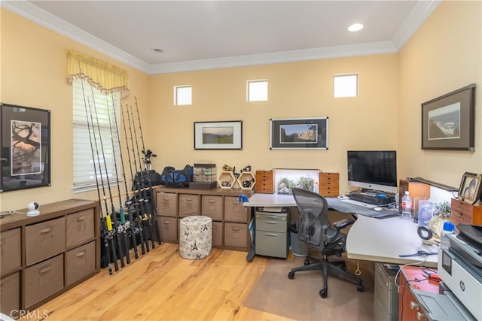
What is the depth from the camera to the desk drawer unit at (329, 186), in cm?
333.2
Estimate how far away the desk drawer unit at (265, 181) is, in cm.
358.2
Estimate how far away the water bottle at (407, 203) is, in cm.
242.2
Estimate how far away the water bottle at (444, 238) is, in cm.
160.1
